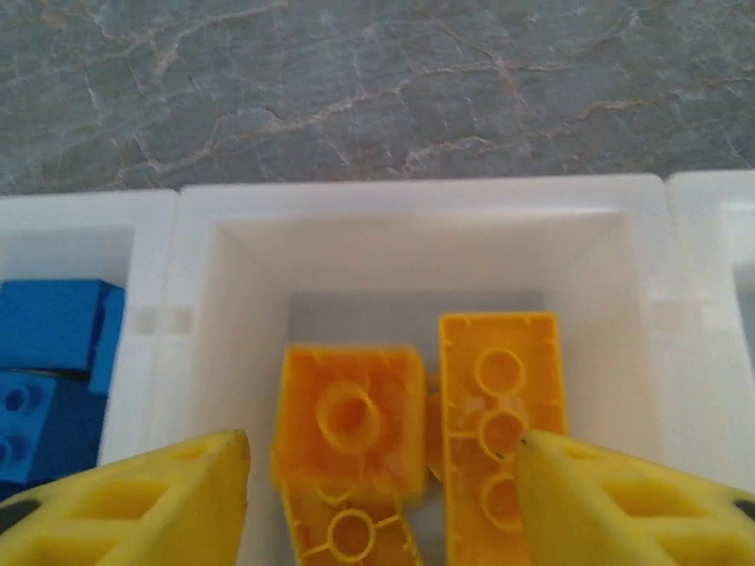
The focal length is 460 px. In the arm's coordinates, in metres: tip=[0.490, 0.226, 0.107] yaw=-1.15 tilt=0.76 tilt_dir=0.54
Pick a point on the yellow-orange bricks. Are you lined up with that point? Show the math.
Yellow-orange bricks: pixel (501, 413)
Where the gripper would land if lowered vertically: (395, 445)
Error right in the image ≈ 0.028 m
Error up in the image ≈ 0.008 m
Image right, in the arm's axes = (cos(yaw), sin(yaw)) = (cos(-1.15), sin(-1.15)) = (0.408, -0.913)
Image up, in the arm's axes = (-sin(yaw), cos(yaw)) = (0.913, 0.408)
Move = error right · image right + error up · image up = 0.028 · (0.408, -0.913) + 0.008 · (0.913, 0.408) = (0.019, -0.022) m
New position = tip + move = (0.490, 0.226) + (0.019, -0.022) = (0.509, 0.204) m
Length of the move = √(0.019² + (-0.022)²) = 0.029 m
Lined up (within 0.02 m)? 0.029 ≥ 0.02, so no
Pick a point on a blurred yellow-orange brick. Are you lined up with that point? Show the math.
Blurred yellow-orange brick: pixel (352, 419)
Where the gripper would land if lowered vertically: (395, 445)
Error right in the image ≈ -0.011 m
Error up in the image ≈ 0.006 m
Image right, in the arm's axes = (cos(yaw), sin(yaw)) = (cos(-1.15), sin(-1.15)) = (0.408, -0.913)
Image up, in the arm's axes = (-sin(yaw), cos(yaw)) = (0.913, 0.408)
Move = error right · image right + error up · image up = -0.011 · (0.408, -0.913) + 0.006 · (0.913, 0.408) = (0.001, 0.012) m
New position = tip + move = (0.490, 0.226) + (0.001, 0.012) = (0.491, 0.238) m
Length of the move = √(0.001² + 0.012²) = 0.012 m
Lined up (within 0.02 m)? 0.012 < 0.02, so yes
